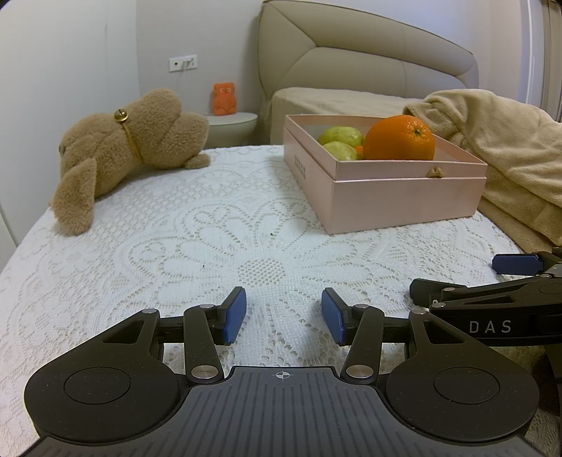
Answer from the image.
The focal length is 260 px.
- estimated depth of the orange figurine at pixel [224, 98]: 1.40 m.
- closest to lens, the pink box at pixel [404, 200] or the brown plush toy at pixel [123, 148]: The pink box.
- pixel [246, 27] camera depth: 1.21 m.
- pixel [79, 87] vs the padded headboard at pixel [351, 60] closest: Pixel [79, 87].
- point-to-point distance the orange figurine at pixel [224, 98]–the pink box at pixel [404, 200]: 1.48 m.
